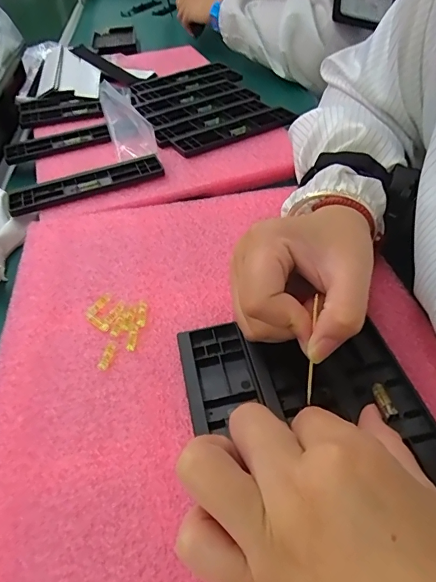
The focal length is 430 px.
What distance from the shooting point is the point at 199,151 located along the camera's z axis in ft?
1.60

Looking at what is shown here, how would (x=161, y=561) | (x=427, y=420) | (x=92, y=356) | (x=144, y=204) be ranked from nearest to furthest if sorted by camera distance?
1. (x=161, y=561)
2. (x=427, y=420)
3. (x=92, y=356)
4. (x=144, y=204)

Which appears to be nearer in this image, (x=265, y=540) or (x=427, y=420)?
(x=265, y=540)

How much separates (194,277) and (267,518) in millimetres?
218

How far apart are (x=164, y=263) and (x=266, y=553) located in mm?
249

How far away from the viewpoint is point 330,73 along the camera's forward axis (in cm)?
41.0

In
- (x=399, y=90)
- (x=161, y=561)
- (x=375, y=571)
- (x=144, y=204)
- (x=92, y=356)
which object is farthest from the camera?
(x=144, y=204)

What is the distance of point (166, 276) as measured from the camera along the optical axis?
0.34 metres

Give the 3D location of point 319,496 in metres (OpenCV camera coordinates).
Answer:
(0.033, 0.067, 0.140)

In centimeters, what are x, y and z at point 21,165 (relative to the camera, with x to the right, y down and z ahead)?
(-24.4, -15.5, 52.9)

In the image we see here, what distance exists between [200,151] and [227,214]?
12.9 cm

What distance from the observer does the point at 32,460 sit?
240 millimetres

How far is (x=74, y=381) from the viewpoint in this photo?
27.8cm

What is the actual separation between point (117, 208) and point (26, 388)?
204 mm

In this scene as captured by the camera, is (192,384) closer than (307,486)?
No

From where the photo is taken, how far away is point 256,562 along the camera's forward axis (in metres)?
0.14

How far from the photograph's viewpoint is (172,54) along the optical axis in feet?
2.53

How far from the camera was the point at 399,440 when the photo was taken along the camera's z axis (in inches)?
7.92

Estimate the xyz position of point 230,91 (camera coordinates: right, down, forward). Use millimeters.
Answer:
(18, -282, 604)

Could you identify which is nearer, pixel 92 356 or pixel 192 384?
pixel 192 384

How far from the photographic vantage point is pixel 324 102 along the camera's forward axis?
43.1cm

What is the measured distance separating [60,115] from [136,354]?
0.45 meters

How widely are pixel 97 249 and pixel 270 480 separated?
273 millimetres
